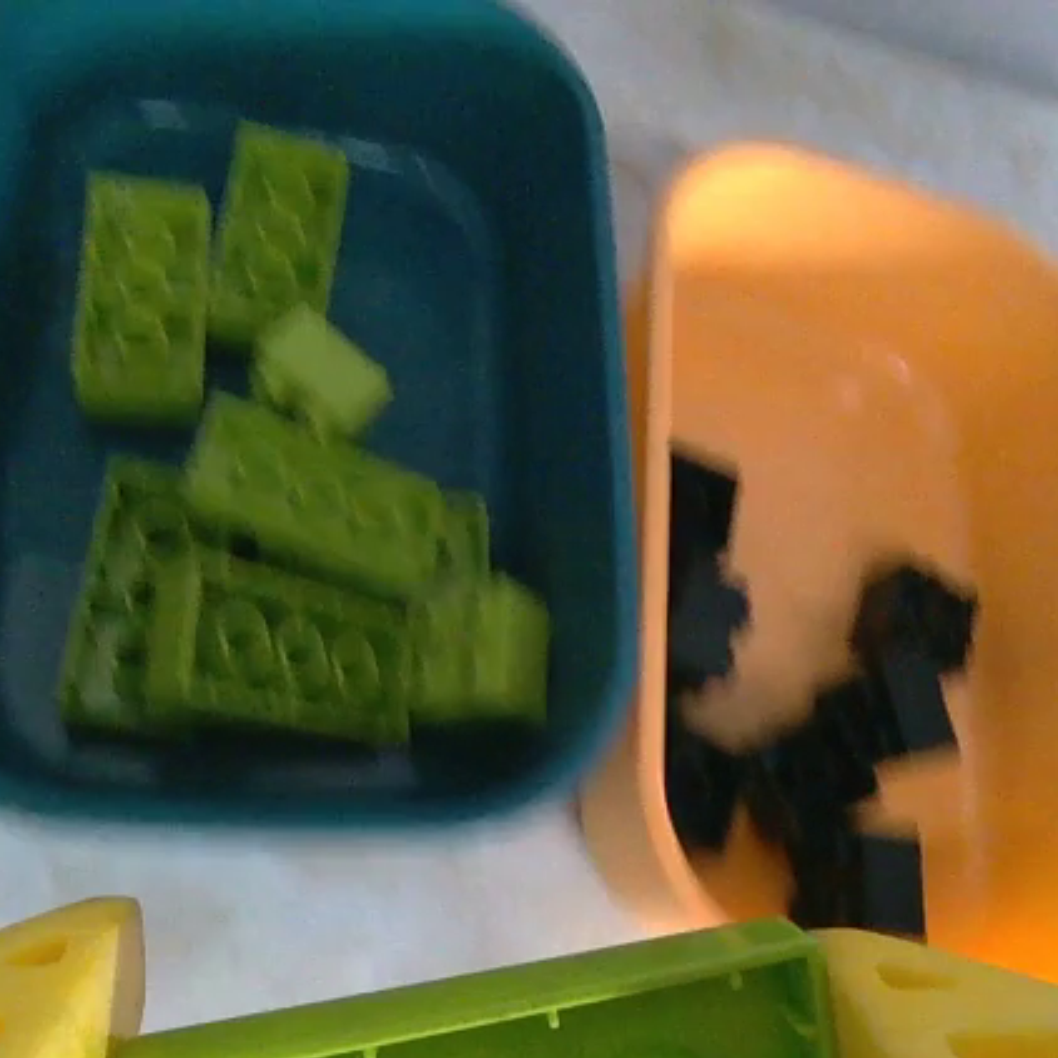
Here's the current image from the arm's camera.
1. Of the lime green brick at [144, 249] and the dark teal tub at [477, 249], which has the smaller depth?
lime green brick
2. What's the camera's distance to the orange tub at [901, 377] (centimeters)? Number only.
36.3
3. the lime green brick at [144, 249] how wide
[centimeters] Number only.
3.2
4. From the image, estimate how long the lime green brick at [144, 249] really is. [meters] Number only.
0.070
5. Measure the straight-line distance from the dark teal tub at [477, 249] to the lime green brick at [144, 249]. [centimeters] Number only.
11.0
